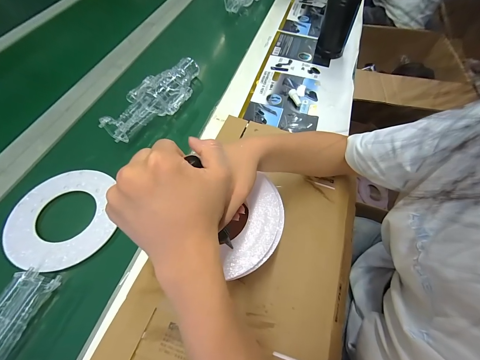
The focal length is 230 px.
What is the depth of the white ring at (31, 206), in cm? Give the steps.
Opposite edges: (3, 228), (116, 228)
True span ≈ 21.0 cm
Apparent span = 116 - 3 = 113 px
Distance from the camera = focal length * true span / apparent span = 230 * 21.0 / 113 = 42.7 cm
